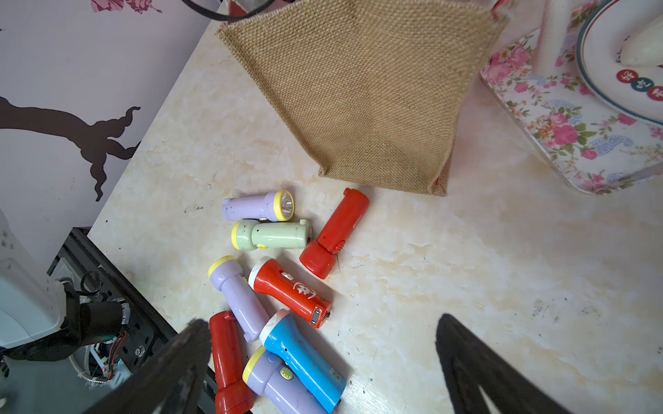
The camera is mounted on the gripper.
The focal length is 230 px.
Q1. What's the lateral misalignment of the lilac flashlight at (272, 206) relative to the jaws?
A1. Left 3.1 in.

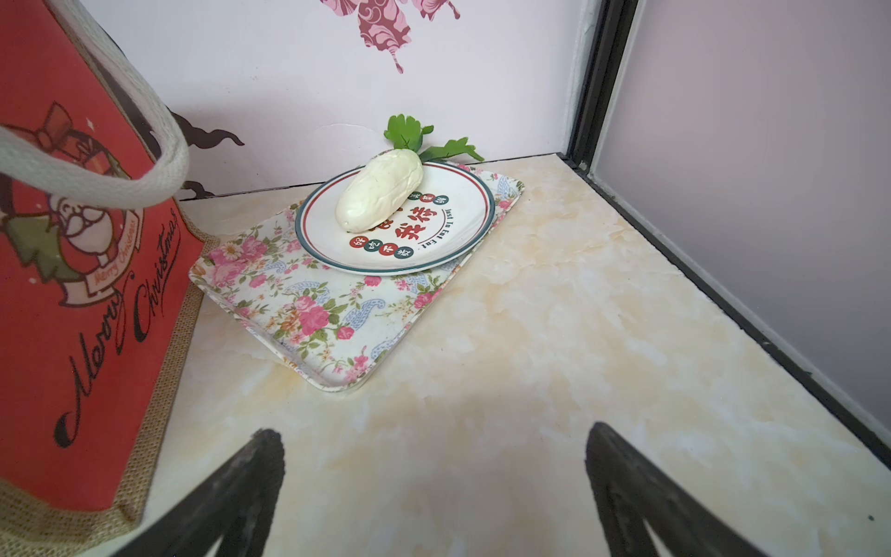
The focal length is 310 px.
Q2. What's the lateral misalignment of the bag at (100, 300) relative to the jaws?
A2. Left 8.1 in.

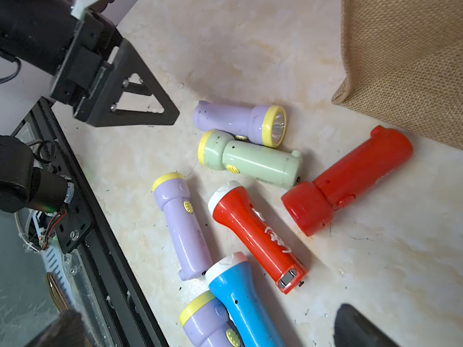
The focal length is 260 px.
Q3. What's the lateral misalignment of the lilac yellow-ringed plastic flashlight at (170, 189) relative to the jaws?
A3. Left 1.9 in.

